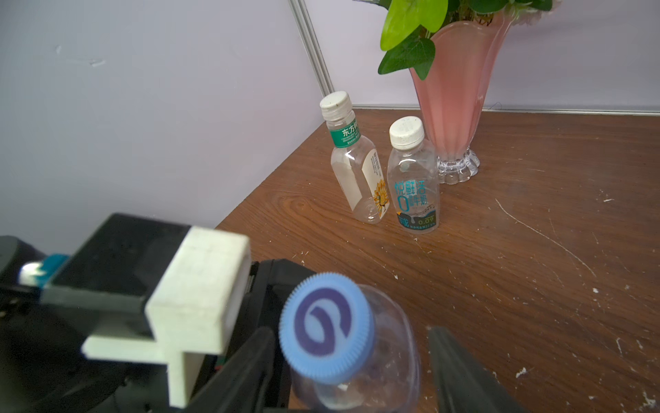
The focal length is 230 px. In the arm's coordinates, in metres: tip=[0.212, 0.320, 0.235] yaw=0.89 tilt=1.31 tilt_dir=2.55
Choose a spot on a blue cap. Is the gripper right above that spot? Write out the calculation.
Blue cap: at (326, 321)
Going straight down, the gripper lands at: (342, 340)
Error right in the picture ≈ 0.004 m
Error up in the picture ≈ -0.005 m (as if seen from straight overhead; perspective puts the point's pixel above the landing spot)
Picture right, in the arm's axes = (cos(yaw), sin(yaw)) = (cos(0.89), sin(0.89)) = (0.629, 0.777)
Picture up, in the arm's axes = (-sin(yaw), cos(yaw)) = (-0.777, 0.629)
Move = error right · picture right + error up · picture up = 0.004 · (0.629, 0.777) + (-0.005) · (-0.777, 0.629) = (0.006, 0.000) m
Goal = tip + move = (0.212, 0.320) + (0.006, 0.000) = (0.218, 0.320) m
Distance to move = √(0.006² + 0.000²) = 0.006 m
Lined up (within 0.02 m)? 0.006 < 0.02, so yes
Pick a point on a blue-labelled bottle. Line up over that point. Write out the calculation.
Blue-labelled bottle: at (344, 307)
Going straight down, the gripper lands at: (342, 340)
Error right in the picture ≈ 0.010 m
Error up in the picture ≈ -0.002 m
Picture right, in the arm's axes = (cos(yaw), sin(yaw)) = (cos(0.89), sin(0.89)) = (0.629, 0.777)
Picture up, in the arm's axes = (-sin(yaw), cos(yaw)) = (-0.777, 0.629)
Move = error right · picture right + error up · picture up = 0.010 · (0.629, 0.777) + (-0.002) · (-0.777, 0.629) = (0.008, 0.007) m
Goal = tip + move = (0.212, 0.320) + (0.008, 0.007) = (0.220, 0.327) m
Distance to move = √(0.008² + 0.007²) = 0.011 m
Already lined up (within 0.02 m)? 0.011 < 0.02, so yes
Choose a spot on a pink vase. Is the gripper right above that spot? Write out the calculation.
Pink vase: at (452, 89)
Going straight down, the gripper lands at: (342, 340)
Error right in the picture ≈ 0.135 m
Error up in the picture ≈ 0.284 m
Picture right, in the arm's axes = (cos(yaw), sin(yaw)) = (cos(0.89), sin(0.89)) = (0.629, 0.777)
Picture up, in the arm's axes = (-sin(yaw), cos(yaw)) = (-0.777, 0.629)
Move = error right · picture right + error up · picture up = 0.135 · (0.629, 0.777) + 0.284 · (-0.777, 0.629) = (-0.136, 0.284) m
Goal = tip + move = (0.212, 0.320) + (-0.136, 0.284) = (0.076, 0.604) m
Distance to move = √((-0.136)² + 0.284²) = 0.315 m
Lined up (within 0.02 m)? 0.315 ≥ 0.02, so no
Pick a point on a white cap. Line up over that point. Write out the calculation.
White cap: at (406, 129)
Going straight down, the gripper lands at: (342, 340)
Error right in the picture ≈ 0.066 m
Error up in the picture ≈ 0.235 m
Picture right, in the arm's axes = (cos(yaw), sin(yaw)) = (cos(0.89), sin(0.89)) = (0.629, 0.777)
Picture up, in the arm's axes = (-sin(yaw), cos(yaw)) = (-0.777, 0.629)
Move = error right · picture right + error up · picture up = 0.066 · (0.629, 0.777) + 0.235 · (-0.777, 0.629) = (-0.141, 0.199) m
Goal = tip + move = (0.212, 0.320) + (-0.141, 0.199) = (0.071, 0.519) m
Distance to move = √((-0.141)² + 0.199²) = 0.244 m
Already lined up (within 0.02 m)? 0.244 ≥ 0.02, so no
